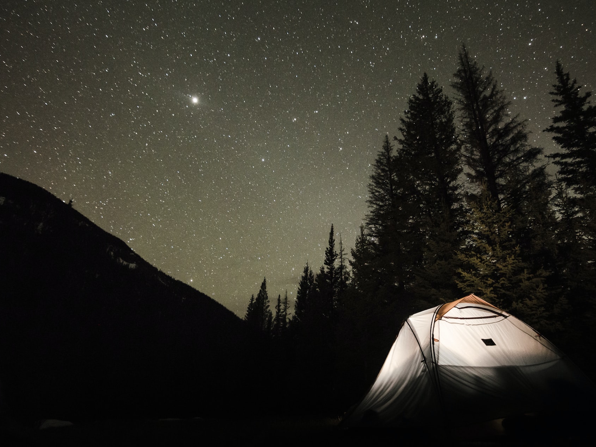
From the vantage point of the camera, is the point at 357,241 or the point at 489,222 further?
the point at 357,241

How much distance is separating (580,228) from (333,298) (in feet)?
81.0

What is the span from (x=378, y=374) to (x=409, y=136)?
1336 centimetres

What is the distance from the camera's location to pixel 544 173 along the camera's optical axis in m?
13.1

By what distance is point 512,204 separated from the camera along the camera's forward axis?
1136 cm

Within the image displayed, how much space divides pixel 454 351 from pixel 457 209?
33.0 feet

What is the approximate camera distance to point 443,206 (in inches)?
515

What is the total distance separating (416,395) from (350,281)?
1546 cm

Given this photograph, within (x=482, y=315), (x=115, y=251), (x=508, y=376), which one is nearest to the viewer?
(x=508, y=376)

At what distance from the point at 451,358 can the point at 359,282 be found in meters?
14.0

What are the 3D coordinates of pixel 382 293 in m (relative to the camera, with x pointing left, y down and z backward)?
(-5.19, 4.26, -16.49)

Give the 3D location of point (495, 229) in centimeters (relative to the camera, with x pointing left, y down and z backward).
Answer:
(-793, 24, -1065)

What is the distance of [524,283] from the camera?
9468mm

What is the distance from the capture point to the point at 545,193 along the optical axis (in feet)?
46.1

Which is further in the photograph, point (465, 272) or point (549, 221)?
point (549, 221)

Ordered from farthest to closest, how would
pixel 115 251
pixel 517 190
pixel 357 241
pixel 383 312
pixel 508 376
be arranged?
pixel 115 251 → pixel 357 241 → pixel 383 312 → pixel 517 190 → pixel 508 376

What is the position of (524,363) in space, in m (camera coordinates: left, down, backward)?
(-4.68, 2.90, -5.49)

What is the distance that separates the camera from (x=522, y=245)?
11.6 meters

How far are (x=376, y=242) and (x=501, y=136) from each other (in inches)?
356

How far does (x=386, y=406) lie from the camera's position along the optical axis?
5.20m

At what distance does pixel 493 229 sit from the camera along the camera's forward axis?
10.7m

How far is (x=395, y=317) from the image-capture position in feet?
48.6
